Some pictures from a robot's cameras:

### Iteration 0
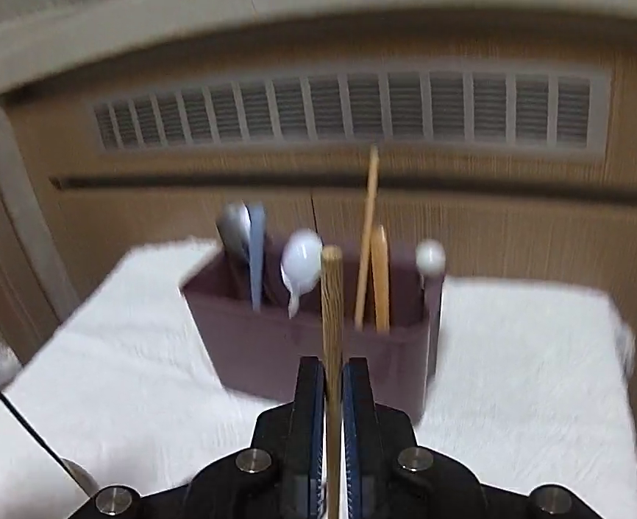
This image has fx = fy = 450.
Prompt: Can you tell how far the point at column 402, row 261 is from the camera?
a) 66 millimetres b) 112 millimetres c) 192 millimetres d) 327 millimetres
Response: d)


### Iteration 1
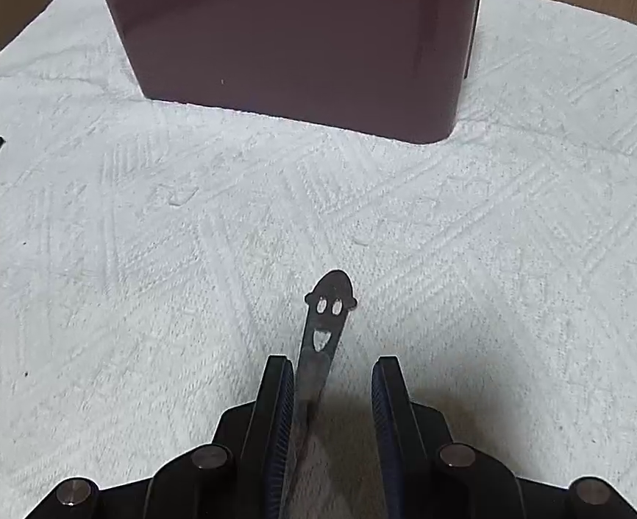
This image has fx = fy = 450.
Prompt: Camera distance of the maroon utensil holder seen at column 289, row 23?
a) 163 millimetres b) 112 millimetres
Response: a)

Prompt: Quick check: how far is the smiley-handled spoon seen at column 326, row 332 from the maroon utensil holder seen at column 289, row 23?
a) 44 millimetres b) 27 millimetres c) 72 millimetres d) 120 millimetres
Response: d)

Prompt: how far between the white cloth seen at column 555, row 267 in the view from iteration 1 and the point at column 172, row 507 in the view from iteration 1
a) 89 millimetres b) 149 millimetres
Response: b)


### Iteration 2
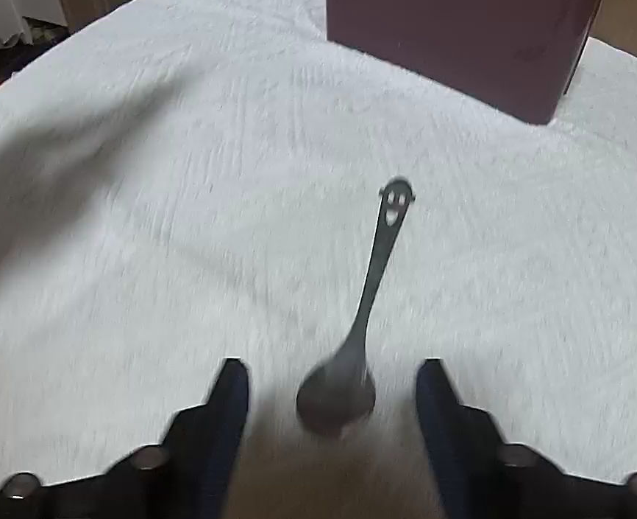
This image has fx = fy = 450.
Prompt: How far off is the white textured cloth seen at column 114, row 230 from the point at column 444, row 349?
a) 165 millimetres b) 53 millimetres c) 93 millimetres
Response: a)


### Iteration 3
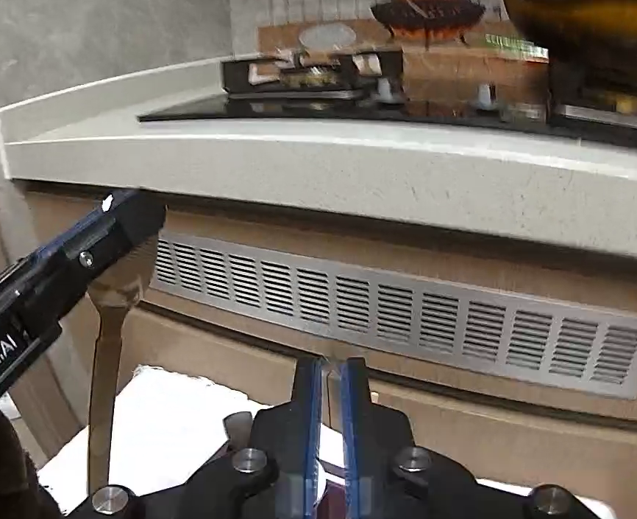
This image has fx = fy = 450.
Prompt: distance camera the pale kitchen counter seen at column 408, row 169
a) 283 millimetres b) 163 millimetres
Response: a)

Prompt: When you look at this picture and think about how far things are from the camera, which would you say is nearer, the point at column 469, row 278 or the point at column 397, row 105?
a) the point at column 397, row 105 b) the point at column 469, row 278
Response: b)

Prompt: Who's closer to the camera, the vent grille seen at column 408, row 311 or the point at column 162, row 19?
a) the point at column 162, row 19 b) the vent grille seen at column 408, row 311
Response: b)

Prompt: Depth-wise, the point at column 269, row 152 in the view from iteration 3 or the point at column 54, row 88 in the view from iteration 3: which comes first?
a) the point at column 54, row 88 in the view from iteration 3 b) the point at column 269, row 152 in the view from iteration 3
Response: b)

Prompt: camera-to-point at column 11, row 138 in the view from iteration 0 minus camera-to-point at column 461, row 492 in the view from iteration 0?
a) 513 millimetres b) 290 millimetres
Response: a)

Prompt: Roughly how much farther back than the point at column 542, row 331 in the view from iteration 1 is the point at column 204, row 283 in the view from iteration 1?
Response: 24 millimetres

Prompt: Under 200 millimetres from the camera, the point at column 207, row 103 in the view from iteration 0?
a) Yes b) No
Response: b)

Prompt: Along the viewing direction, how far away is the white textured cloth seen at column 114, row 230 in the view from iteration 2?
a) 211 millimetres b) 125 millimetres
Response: a)

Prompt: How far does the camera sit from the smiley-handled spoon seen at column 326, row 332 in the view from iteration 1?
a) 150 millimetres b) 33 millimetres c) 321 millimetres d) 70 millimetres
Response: a)

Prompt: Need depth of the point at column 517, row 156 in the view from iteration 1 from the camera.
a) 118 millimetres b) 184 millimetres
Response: b)

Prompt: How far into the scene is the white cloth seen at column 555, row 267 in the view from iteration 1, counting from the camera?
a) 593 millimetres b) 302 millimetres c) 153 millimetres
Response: c)

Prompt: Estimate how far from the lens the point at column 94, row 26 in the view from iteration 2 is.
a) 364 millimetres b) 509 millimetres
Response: a)

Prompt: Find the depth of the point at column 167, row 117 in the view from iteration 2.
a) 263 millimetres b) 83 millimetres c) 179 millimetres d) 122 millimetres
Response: a)

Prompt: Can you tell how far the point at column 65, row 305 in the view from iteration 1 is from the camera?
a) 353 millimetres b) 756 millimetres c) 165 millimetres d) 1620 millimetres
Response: c)

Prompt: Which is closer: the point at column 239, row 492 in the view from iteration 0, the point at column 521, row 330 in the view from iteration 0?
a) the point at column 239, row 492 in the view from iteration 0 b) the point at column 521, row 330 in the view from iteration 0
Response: a)

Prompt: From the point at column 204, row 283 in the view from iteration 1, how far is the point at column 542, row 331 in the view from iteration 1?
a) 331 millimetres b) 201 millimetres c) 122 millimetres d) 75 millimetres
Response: c)

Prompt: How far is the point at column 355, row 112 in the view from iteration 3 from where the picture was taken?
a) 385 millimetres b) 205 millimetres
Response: a)

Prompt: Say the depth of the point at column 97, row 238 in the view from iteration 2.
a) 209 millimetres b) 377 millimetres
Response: a)

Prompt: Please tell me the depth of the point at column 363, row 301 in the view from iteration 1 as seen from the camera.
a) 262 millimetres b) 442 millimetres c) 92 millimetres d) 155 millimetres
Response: d)

